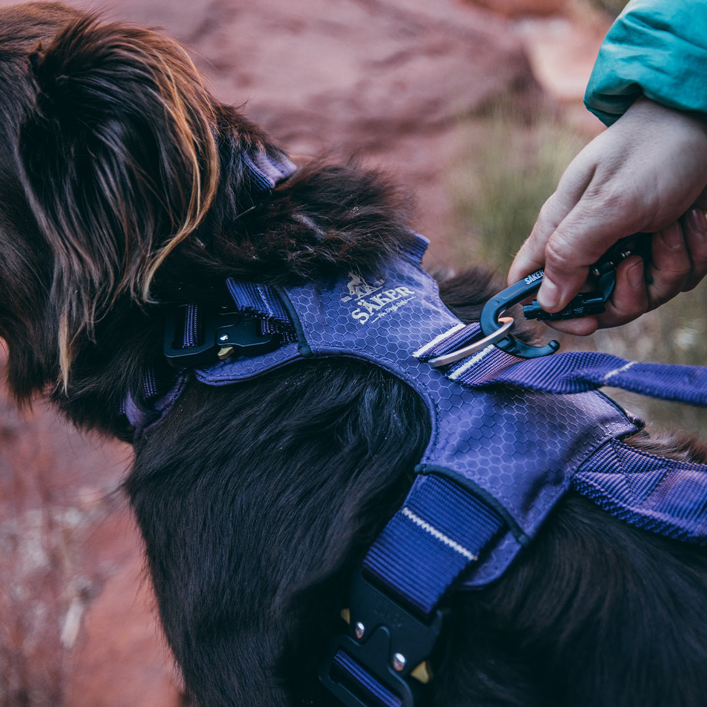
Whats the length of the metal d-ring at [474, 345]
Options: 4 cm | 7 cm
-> 4 cm
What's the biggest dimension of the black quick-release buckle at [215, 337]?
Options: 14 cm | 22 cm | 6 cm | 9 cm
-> 6 cm
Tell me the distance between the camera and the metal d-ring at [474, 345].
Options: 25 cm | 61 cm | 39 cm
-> 39 cm
